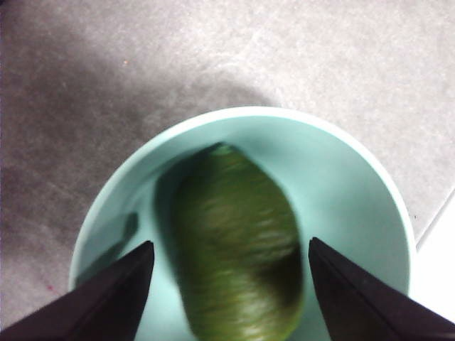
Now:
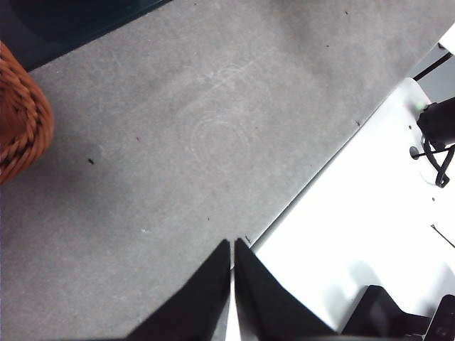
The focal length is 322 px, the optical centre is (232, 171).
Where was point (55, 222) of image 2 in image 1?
out of view
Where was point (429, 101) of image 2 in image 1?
out of view
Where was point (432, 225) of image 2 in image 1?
out of view
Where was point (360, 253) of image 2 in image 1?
out of view
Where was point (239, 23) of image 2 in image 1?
out of view
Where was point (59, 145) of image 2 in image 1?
out of view
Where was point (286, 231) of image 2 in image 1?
out of view
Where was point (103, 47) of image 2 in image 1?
out of view
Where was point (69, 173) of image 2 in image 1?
out of view
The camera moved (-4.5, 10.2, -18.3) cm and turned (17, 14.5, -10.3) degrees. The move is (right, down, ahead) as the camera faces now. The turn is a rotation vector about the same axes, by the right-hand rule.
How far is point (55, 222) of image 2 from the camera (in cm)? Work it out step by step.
Match in image 1: out of view, so can't triangulate
Depth by eye ≈ 24.7 cm
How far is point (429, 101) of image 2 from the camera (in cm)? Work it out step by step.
Match in image 1: out of view, so can't triangulate
Depth by eye ≈ 50.1 cm
